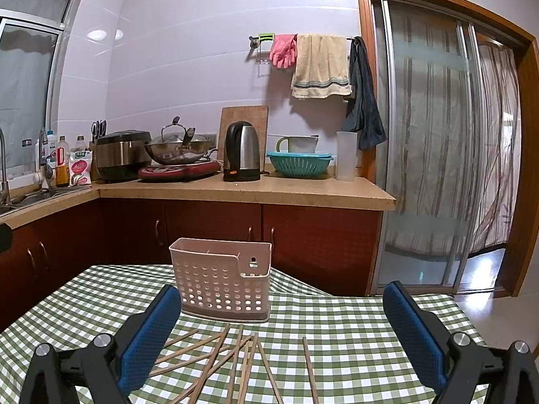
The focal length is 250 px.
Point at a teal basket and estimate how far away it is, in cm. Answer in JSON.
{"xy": [293, 165], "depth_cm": 101.3}
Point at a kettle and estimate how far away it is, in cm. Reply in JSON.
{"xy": [241, 163], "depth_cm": 90.7}
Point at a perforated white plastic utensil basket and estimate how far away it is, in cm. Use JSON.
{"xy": [223, 277], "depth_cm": 42.2}
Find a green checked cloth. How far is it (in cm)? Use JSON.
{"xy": [373, 397], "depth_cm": 27.1}
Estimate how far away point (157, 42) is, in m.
1.175
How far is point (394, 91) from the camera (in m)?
1.172
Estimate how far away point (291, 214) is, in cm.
76.9
